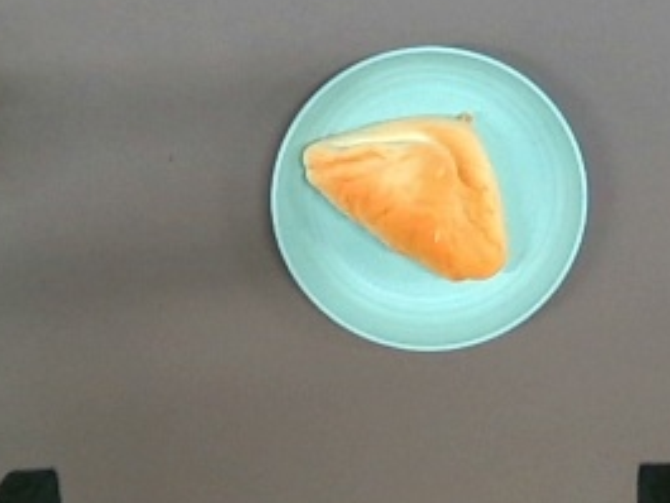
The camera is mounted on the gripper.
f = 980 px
**Question:** Quick one: depth of the surface at <342, 347>? (Unit: centimetres)
**Answer:** Approx. 67.2 cm.

**Question:** What's the straight distance from the surface at <342, 347> over to the surface at <49, 448>? (Unit: centimetres)
**Answer:** Approx. 21.7 cm.

**Question:** So which is further, the surface at <49, 448> or the surface at <582, 8>?
**Answer:** The surface at <49, 448>.

**Question:** What's the depth to the surface at <64, 183>? (Unit: centimetres)
**Answer:** Approx. 65.0 cm.

**Question:** how far between the surface at <618, 264> and the surface at <190, 423>
(Unit: centimetres)
**Answer:** Approx. 31.0 cm.

